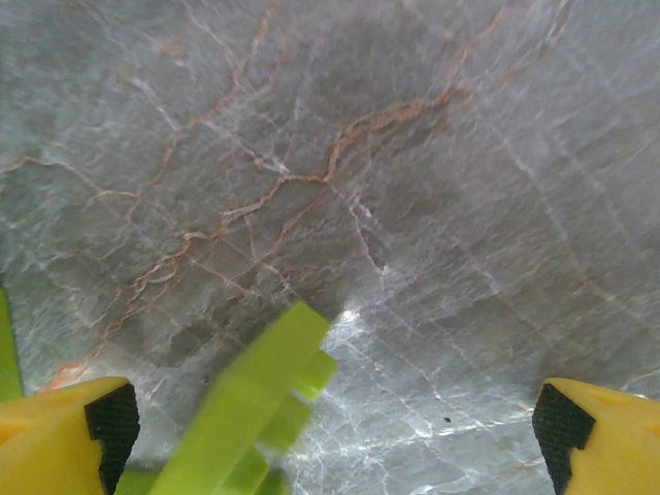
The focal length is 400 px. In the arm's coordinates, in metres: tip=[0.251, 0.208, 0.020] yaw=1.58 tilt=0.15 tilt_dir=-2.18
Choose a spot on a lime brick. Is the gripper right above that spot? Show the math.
Lime brick: pixel (248, 411)
Where the gripper would land: (338, 380)
Error right in the image ≈ -0.017 m
Error up in the image ≈ 0.006 m (measured parallel to the ground, though from here the point appears below the landing spot)
Image right, in the arm's axes = (cos(yaw), sin(yaw)) = (cos(1.58), sin(1.58)) = (-0.009, 1.000)
Image up, in the arm's axes = (-sin(yaw), cos(yaw)) = (-1.000, -0.009)
Move = error right * image right + error up * image up = -0.017 * (-0.009, 1.000) + 0.006 * (-1.000, -0.009) = (-0.006, -0.017) m
New position = tip + move = (0.251, 0.208) + (-0.006, -0.017) = (0.245, 0.191) m
Length of the move = sqrt((-0.006)^2 + (-0.017)^2) = 0.018 m
Lined up (within 0.02 m)? 0.018 < 0.02, so yes
